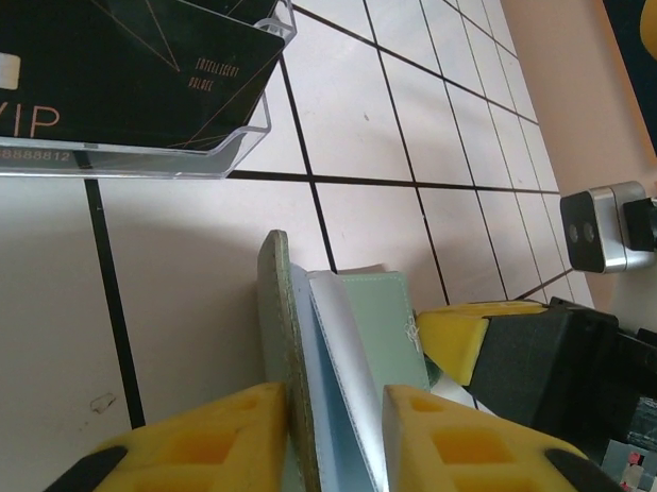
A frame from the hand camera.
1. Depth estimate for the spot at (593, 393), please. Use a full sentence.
The z-distance from the camera to the spot at (593, 393) is 7.2 inches.
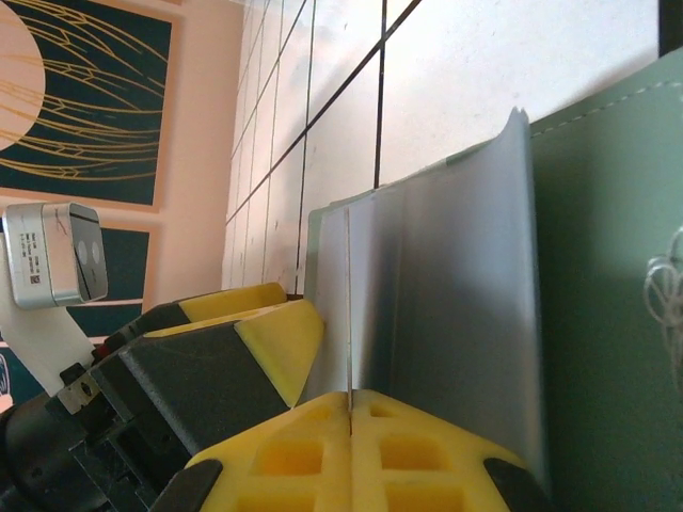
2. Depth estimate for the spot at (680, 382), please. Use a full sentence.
The z-distance from the camera to the spot at (680, 382) is 2.2 inches.
